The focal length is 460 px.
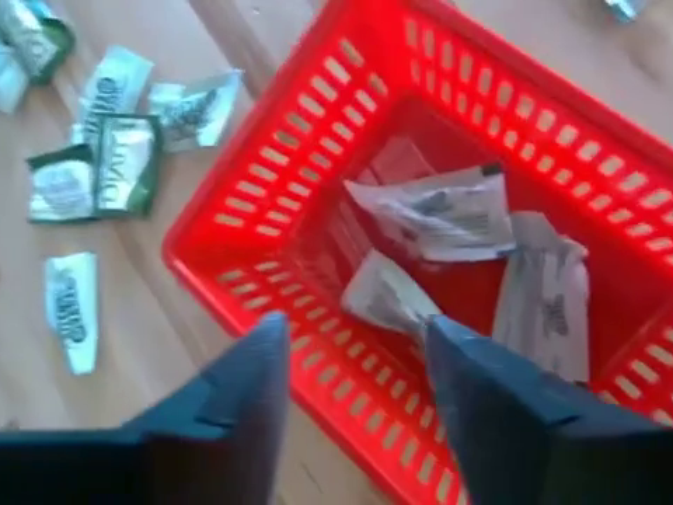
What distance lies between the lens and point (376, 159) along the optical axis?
18.6 centimetres

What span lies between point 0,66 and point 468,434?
309mm

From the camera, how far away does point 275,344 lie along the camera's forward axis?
0.088 meters

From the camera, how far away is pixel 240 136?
0.480 ft

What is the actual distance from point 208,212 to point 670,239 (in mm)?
145

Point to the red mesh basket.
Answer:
[649, 211]

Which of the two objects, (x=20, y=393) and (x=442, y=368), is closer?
(x=442, y=368)

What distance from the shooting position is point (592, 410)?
6.4 centimetres

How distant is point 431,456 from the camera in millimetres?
150

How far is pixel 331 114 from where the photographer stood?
165mm

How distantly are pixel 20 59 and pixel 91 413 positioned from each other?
20.1cm

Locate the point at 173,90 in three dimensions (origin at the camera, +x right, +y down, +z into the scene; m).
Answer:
(-0.079, -0.078, 0.218)

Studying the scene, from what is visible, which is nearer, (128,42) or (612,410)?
(612,410)

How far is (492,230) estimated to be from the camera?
0.522 feet

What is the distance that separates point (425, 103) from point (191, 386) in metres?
0.146

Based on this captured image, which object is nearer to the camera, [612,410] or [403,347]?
[612,410]

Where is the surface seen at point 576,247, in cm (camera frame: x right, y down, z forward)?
(8.0, -0.2, 15.5)

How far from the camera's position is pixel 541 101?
0.413ft
